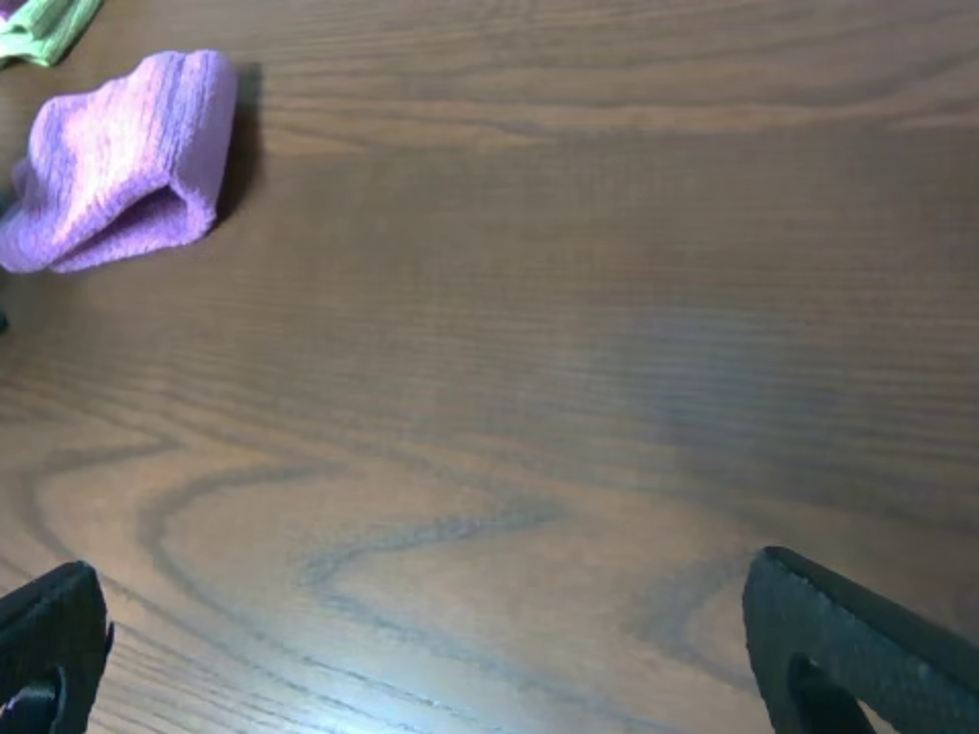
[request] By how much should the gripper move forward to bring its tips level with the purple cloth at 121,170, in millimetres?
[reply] 300
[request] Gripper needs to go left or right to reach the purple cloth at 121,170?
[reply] left
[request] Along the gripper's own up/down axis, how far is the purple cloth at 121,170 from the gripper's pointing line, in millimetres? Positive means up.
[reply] 18
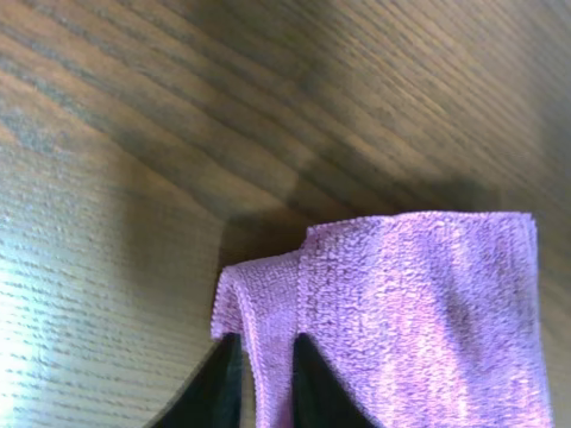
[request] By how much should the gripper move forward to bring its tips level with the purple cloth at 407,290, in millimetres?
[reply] 58
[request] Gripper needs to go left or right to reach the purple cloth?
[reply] right
